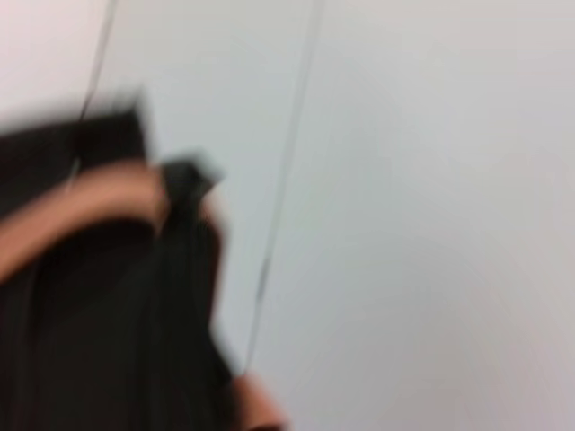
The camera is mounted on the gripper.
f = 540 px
what is distance of the pale grey wall at pixel x=431, y=180 to the camera
In inches, please. Answer in JSON. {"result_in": 18.2}
Determine the distance from point x=337, y=121 to the pale grey wall at pixel x=431, y=180. In inches, please. Answer in JSON. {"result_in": 5.1}
Figure out whether point x=528, y=388 or point x=337, y=121 is nearer the camera. Answer in JSON. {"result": "point x=528, y=388"}
Range to point x=59, y=69, in inches? Answer in JSON. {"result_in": 32.5}
Can you estimate how far point x=464, y=285 is from point x=422, y=172, in inches? Answer in JSON. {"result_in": 4.0}
How far does point x=478, y=383 sit from point x=59, y=69, in inches? Answer in JSON. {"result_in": 28.7}
Need depth of point x=213, y=163 from the camera. In inches, please. Answer in JSON. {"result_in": 25.4}
How far is point x=528, y=388 located from point x=213, y=163, in inches? Answer in JSON. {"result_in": 16.1}
